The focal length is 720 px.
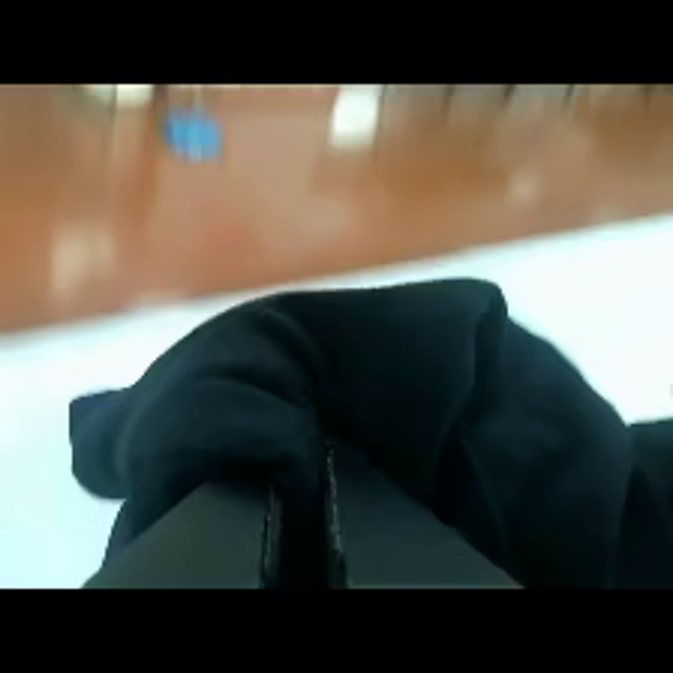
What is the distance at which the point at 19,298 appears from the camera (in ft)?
2.725

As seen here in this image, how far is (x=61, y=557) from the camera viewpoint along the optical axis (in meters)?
0.639

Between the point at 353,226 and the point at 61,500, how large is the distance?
63.4 centimetres

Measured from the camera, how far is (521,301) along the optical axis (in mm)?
1087

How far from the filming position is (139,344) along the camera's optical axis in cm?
83.9

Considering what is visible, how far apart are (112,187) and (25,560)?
1.878 ft

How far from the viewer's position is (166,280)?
0.923 m

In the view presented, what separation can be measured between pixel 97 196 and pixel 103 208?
0.026 meters

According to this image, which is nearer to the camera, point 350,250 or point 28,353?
point 28,353

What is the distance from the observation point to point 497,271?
3.704ft

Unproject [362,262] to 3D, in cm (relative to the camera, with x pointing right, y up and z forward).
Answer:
(7.1, 12.6, 106.7)

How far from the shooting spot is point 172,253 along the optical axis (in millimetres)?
962

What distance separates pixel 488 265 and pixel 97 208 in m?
0.591

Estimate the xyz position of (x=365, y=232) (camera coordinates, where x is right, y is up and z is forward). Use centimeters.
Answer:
(8.0, 18.0, 112.5)

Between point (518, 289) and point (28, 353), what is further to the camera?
point (518, 289)

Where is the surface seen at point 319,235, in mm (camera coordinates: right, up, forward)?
(9, 169, 1084)

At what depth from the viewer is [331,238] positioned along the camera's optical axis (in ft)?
3.571

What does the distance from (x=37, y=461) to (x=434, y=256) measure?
677mm

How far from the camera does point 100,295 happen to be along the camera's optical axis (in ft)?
2.859

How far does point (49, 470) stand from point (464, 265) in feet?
2.268
